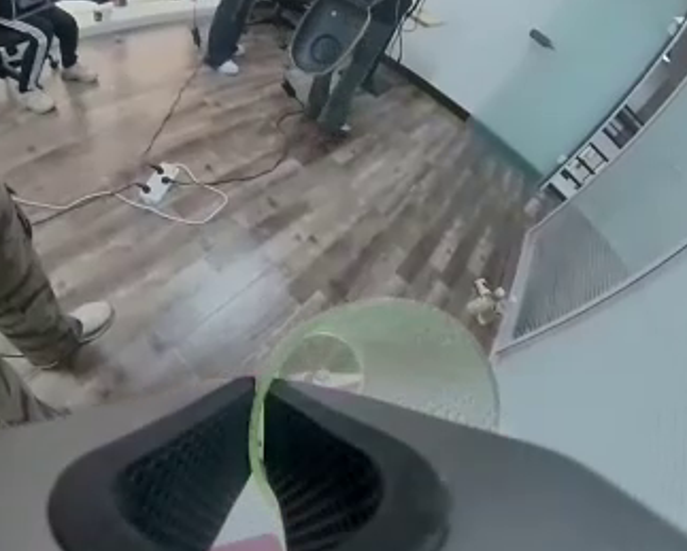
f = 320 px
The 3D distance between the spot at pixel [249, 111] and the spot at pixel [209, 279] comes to 1.23 metres.
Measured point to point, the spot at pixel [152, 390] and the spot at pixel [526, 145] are 3.50 metres apart.
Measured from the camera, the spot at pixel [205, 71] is 1.84 metres away.
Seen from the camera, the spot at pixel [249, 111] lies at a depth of 1.81 metres.
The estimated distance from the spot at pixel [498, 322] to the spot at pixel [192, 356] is 1.57 metres.
